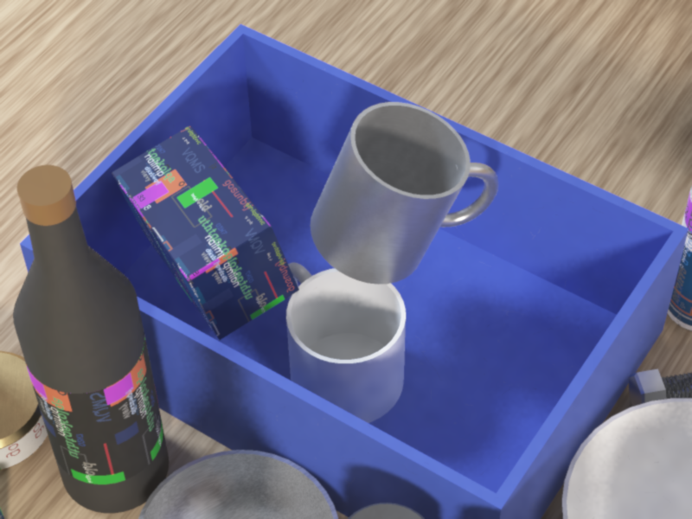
the bottle at (86, 355) measured width: 7.4 cm.
measured distance the box at (207, 232) to the mug at (347, 332): 16.5 cm.
the box at (207, 232) observed depth: 103.1 cm.
the bottle at (86, 355) z-depth: 91.6 cm.
